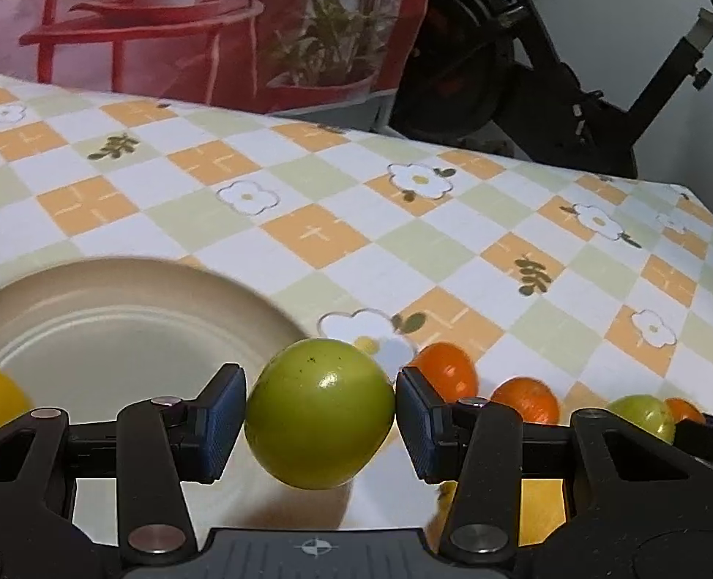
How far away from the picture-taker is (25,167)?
1.147 ft

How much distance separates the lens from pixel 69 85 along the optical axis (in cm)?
73.3

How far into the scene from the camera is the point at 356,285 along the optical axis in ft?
1.129

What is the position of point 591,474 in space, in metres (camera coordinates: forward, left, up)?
(0.077, -0.037, -0.029)

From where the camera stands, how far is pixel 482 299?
362 mm

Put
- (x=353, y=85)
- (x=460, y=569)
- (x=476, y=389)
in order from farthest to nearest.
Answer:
(x=353, y=85), (x=476, y=389), (x=460, y=569)

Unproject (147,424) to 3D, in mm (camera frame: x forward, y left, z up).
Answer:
(93, 38, -25)

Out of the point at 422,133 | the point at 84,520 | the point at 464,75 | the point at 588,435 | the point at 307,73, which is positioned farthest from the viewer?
the point at 422,133

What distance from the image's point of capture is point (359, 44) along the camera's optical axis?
117.3cm

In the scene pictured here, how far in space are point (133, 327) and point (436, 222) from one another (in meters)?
0.246

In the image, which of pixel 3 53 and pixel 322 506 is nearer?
pixel 322 506

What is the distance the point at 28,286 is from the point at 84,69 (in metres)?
0.652

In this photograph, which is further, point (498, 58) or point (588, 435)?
point (498, 58)

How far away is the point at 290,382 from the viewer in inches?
5.87

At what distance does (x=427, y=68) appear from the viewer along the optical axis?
4.587 ft

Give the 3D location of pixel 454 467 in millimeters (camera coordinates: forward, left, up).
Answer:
(110, -21, -37)

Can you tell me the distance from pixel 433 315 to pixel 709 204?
4.503 feet

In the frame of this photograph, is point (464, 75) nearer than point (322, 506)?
No

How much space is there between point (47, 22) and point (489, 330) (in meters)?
0.727

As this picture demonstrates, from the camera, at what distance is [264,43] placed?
975 millimetres

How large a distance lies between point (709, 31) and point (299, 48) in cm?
90.4

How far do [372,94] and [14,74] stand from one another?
0.898m

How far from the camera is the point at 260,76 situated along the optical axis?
102.0 centimetres
